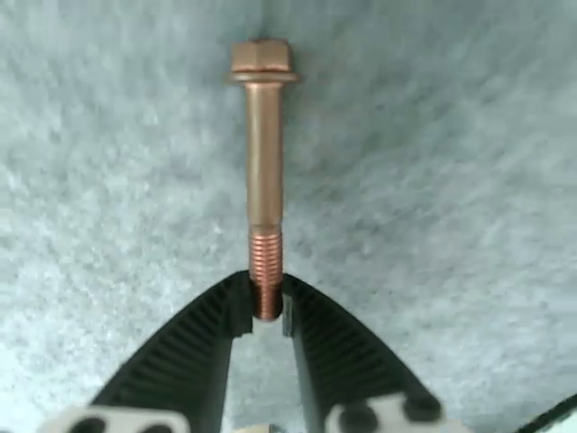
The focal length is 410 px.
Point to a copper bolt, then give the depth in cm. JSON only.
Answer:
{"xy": [263, 172], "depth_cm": 10.6}

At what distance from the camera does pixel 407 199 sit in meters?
0.14

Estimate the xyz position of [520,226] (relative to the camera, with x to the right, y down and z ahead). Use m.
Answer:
(0.082, 0.004, 0.144)

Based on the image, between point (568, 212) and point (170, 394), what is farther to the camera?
point (568, 212)

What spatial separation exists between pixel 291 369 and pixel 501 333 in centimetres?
9.9

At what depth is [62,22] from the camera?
10.4cm

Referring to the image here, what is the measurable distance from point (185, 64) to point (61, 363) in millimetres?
170

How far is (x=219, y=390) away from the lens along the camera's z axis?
94 mm

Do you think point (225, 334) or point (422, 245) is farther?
point (422, 245)

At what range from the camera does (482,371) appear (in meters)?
0.20

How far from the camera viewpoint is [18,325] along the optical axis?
0.18 m

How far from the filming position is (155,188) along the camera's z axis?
136 millimetres

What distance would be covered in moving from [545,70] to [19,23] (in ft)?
0.46

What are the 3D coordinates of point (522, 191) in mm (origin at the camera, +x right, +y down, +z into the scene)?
(78, -8, 135)

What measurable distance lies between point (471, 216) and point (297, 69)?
0.08 m

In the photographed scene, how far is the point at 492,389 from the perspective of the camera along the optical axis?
0.699 ft

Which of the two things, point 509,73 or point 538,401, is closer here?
point 509,73

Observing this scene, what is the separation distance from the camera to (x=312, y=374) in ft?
0.30
